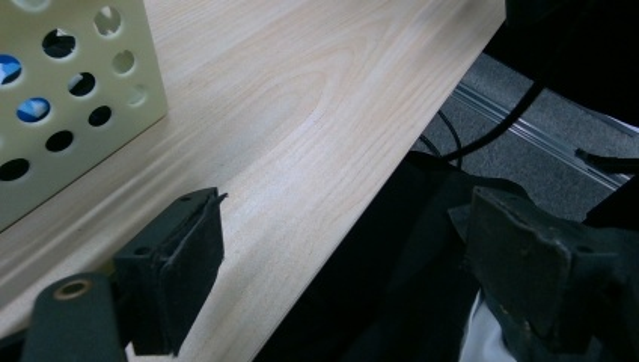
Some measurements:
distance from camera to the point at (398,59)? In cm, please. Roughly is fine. roughly 20cm
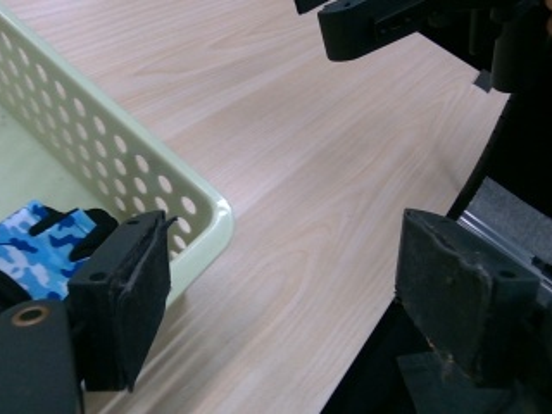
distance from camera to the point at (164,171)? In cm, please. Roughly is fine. roughly 16cm
